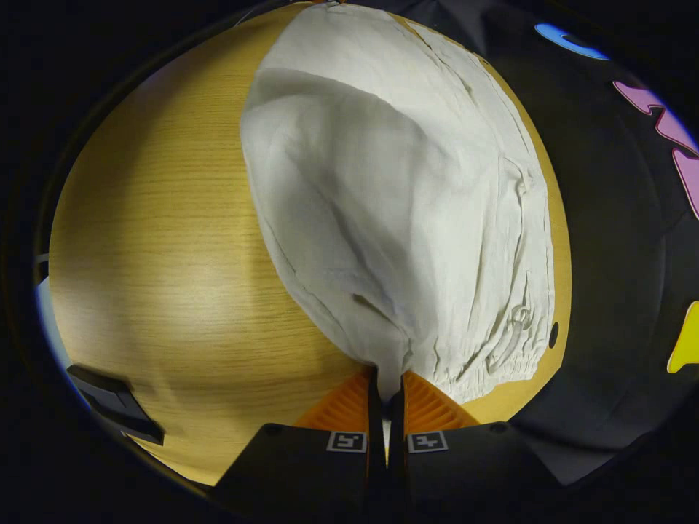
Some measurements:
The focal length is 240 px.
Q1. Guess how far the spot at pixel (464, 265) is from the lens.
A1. The camera sees the spot at pixel (464, 265) at a depth of 16.0 centimeters.

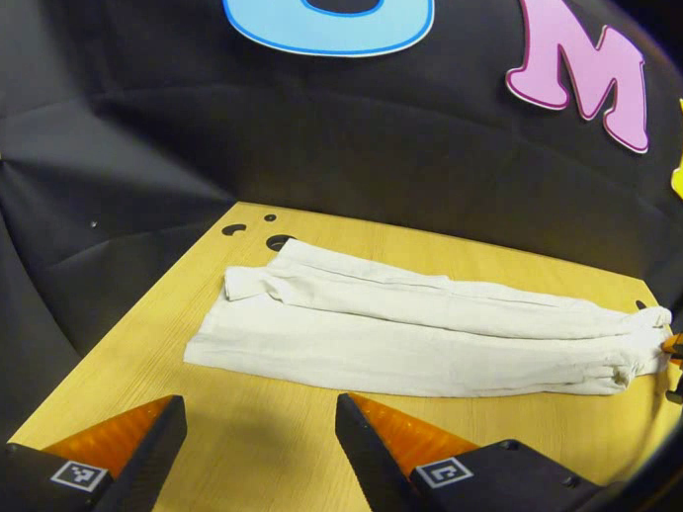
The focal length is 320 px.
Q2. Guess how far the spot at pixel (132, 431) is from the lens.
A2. The camera sees the spot at pixel (132, 431) at a depth of 8.5 centimeters.

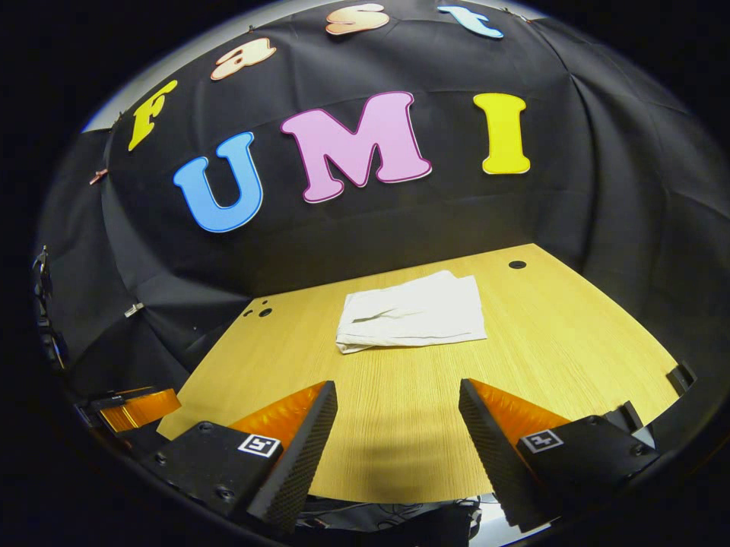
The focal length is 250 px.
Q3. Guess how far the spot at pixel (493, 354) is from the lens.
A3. The camera sees the spot at pixel (493, 354) at a depth of 24.0 centimeters.

